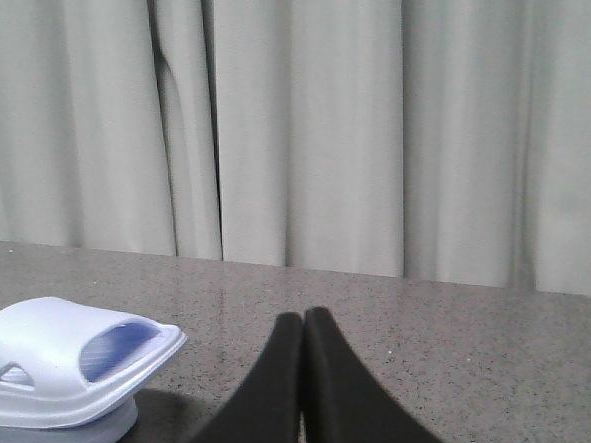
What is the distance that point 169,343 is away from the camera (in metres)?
0.32

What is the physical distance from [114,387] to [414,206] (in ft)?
1.53

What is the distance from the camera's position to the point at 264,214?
69.3 centimetres

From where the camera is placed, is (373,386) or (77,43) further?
(77,43)

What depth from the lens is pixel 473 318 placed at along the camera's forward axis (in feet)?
1.79

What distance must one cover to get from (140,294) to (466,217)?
42.1 centimetres

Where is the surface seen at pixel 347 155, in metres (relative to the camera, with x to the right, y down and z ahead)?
(0.071, -0.090, 0.660)

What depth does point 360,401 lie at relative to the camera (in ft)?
0.25

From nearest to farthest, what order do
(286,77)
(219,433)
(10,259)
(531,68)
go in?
(219,433), (531,68), (286,77), (10,259)

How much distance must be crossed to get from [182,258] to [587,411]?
1.755 feet

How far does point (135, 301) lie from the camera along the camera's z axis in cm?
58.7

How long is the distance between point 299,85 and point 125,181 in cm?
30.0

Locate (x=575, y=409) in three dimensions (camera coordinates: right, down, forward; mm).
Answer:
(222, 149, 390)

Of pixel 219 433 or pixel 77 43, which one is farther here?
pixel 77 43

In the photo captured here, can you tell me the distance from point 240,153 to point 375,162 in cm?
18.6

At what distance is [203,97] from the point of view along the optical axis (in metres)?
0.68

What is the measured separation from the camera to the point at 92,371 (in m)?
0.31

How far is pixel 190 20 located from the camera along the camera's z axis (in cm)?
65.2

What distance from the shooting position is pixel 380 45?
0.60 meters

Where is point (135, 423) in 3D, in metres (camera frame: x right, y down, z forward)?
(-0.120, 0.152, 0.376)

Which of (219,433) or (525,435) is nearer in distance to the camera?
(219,433)

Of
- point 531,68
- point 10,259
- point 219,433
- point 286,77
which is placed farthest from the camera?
point 10,259

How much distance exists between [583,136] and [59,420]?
1.953ft
